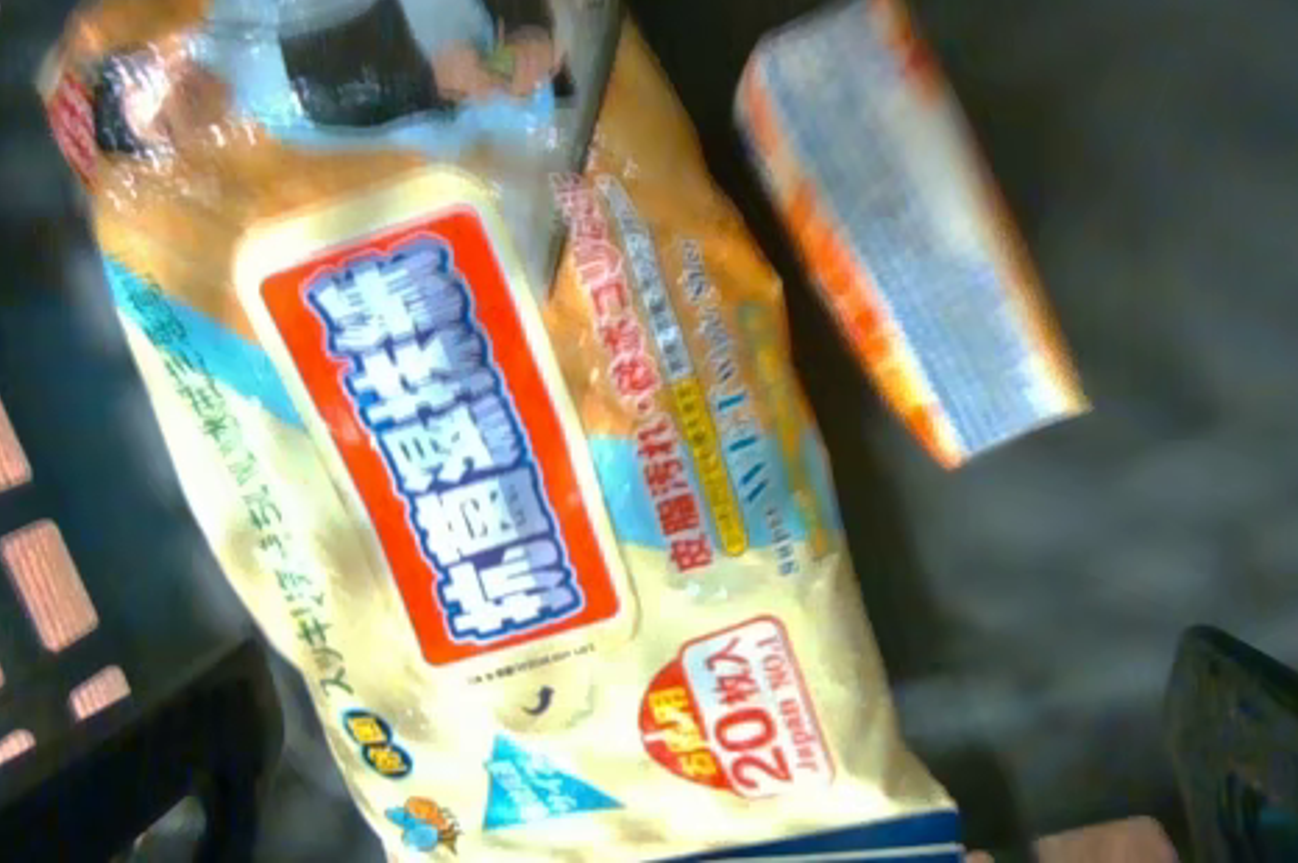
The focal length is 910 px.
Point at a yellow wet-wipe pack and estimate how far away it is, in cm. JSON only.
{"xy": [444, 282], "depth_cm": 16.1}
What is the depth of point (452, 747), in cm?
18.6
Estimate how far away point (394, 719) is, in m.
0.186
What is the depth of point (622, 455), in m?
0.170
